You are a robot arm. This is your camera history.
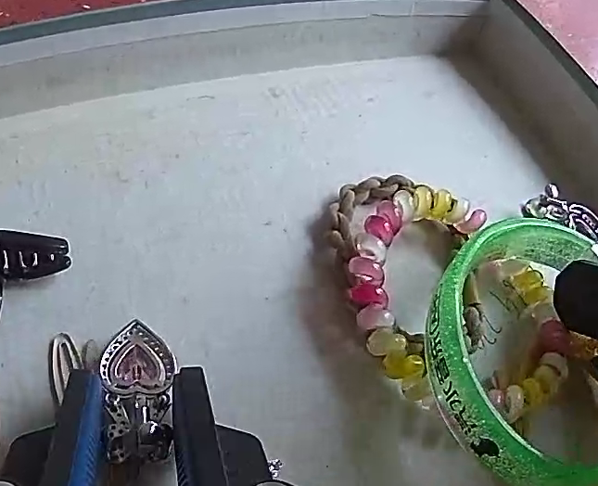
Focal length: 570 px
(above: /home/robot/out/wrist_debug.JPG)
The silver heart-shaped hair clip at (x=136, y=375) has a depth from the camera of 12.5cm.
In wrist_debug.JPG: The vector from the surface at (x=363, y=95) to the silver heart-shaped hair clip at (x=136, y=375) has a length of 13.4cm.
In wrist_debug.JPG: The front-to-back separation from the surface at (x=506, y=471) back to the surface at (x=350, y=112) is 8.8cm.
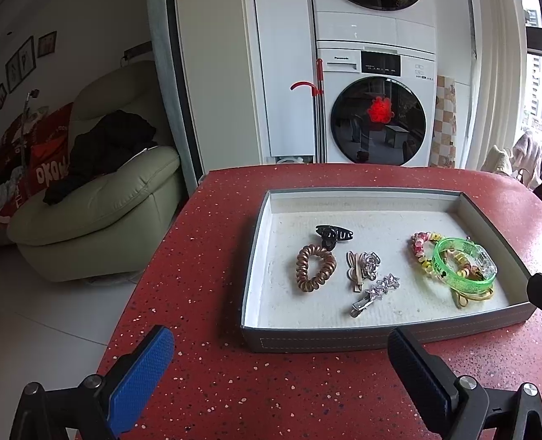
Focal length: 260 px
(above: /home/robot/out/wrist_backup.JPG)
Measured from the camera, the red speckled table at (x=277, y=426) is 13.1cm away.
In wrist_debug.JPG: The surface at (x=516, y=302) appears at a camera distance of 16.6cm.
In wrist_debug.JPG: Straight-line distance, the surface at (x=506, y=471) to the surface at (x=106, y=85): 16.8cm.
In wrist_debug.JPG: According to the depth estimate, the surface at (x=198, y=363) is 13.8cm from the camera.
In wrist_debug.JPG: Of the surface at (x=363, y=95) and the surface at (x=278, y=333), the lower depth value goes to the surface at (x=278, y=333).
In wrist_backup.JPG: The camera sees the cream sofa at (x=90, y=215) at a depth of 78.3cm.
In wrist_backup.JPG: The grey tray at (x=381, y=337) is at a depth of 15.9cm.
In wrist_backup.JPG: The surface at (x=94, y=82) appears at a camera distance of 115.7cm.
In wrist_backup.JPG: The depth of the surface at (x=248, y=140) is 98.7cm.
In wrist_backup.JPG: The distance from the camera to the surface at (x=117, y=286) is 105.1cm.
